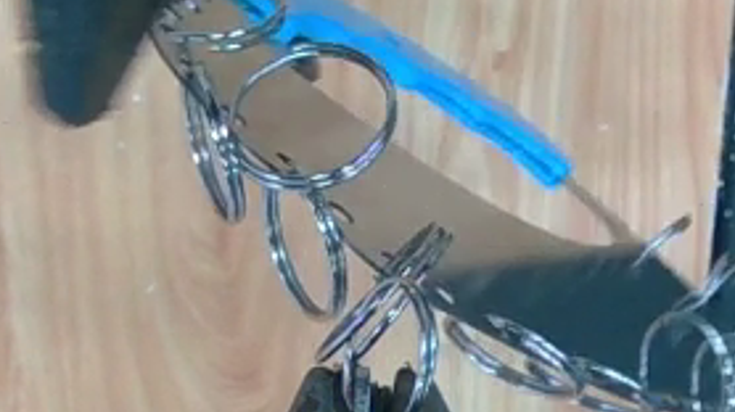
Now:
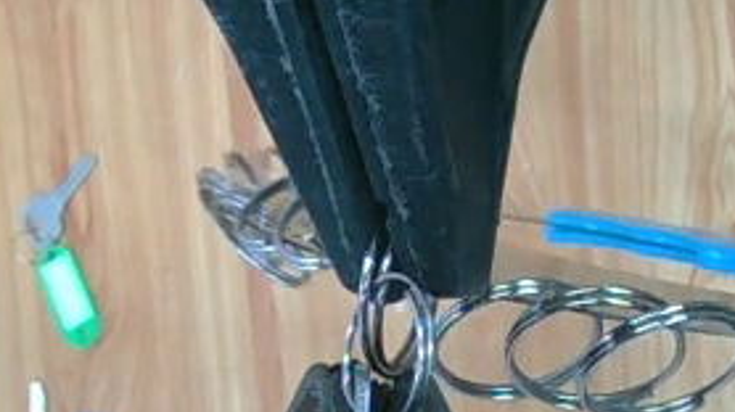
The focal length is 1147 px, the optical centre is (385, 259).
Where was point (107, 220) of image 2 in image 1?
out of view
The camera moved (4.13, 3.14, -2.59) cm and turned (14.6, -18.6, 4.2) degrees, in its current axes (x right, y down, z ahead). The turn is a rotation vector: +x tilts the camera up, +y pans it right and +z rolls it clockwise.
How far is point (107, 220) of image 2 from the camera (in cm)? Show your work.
Same point in image 1: out of view, so can't triangulate
Depth by eye ~ 50.4 cm
